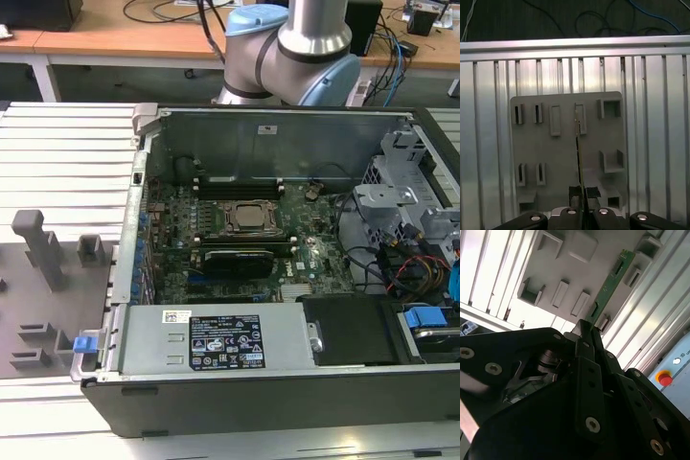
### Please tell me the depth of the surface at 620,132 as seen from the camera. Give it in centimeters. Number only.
41.1

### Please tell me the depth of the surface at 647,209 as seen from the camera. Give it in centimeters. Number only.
42.2

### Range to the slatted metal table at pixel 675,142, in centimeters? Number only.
42.3

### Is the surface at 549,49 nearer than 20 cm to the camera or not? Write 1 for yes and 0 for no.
0

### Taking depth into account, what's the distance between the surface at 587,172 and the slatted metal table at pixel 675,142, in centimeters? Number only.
17.8

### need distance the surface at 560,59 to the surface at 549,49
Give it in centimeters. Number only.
2.8

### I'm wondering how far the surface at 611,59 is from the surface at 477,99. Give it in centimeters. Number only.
26.6

